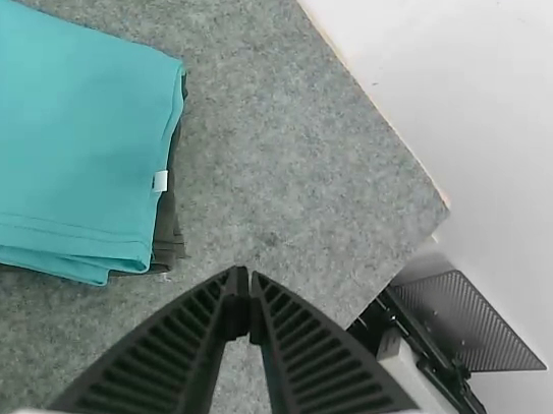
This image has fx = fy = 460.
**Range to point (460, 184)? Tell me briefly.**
Its depth is about 32.6 inches.

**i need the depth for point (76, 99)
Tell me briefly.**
Roughly 11.6 inches from the viewpoint.

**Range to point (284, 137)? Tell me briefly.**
Roughly 17.0 inches.

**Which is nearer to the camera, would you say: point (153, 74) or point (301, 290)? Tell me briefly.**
Should be point (153, 74).

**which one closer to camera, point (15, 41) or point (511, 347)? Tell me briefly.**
Should be point (15, 41).

